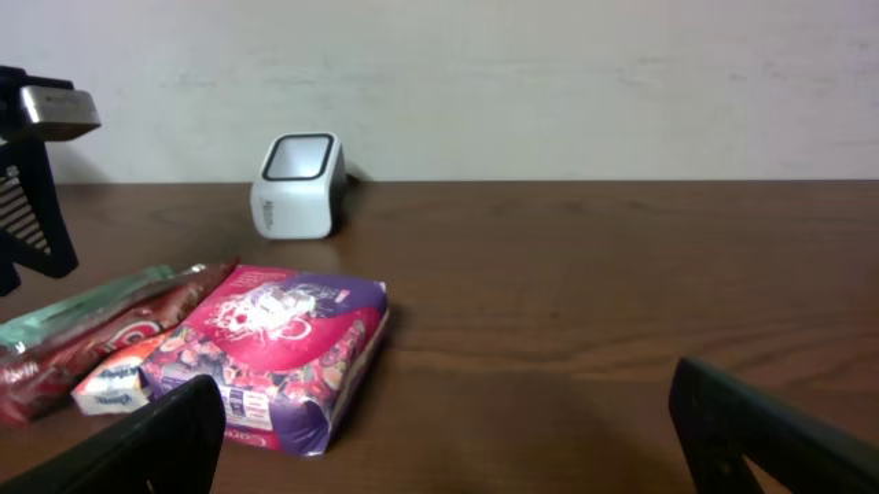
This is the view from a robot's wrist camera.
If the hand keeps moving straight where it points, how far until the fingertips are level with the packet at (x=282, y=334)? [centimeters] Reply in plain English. The packet at (x=282, y=334) lies ahead of the gripper tips, along the gripper axis, by 15.4 cm.
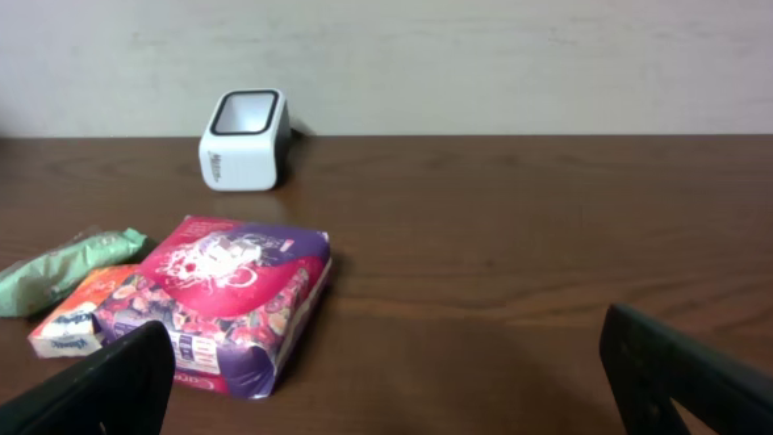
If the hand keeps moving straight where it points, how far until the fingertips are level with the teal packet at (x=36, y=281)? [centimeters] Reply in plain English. The teal packet at (x=36, y=281) lies ahead of the gripper tips, along the gripper axis, by 19.6 cm.
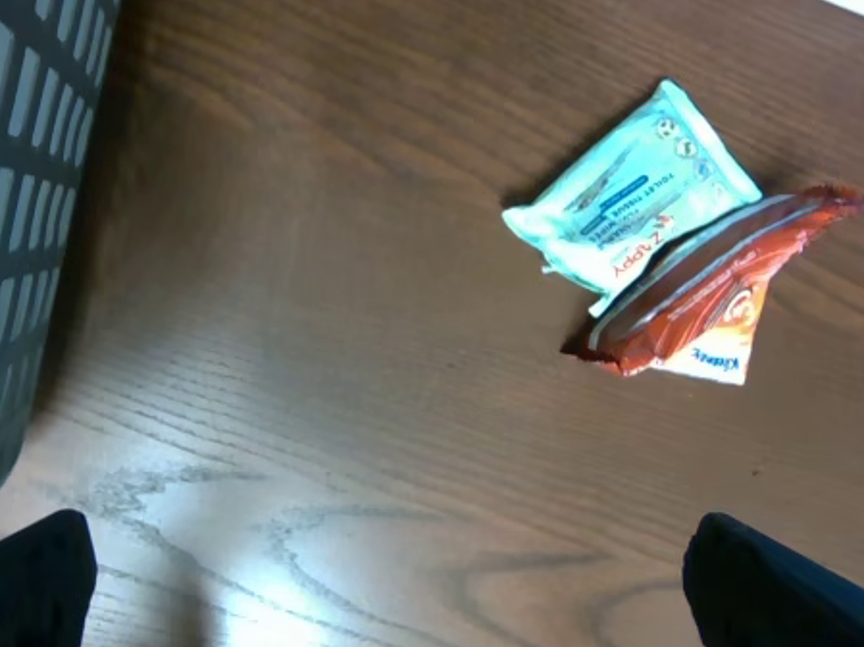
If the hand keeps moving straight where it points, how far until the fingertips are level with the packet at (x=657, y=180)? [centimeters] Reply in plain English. The packet at (x=657, y=180) lies ahead of the gripper tips, along the gripper axis, by 26.9 cm.
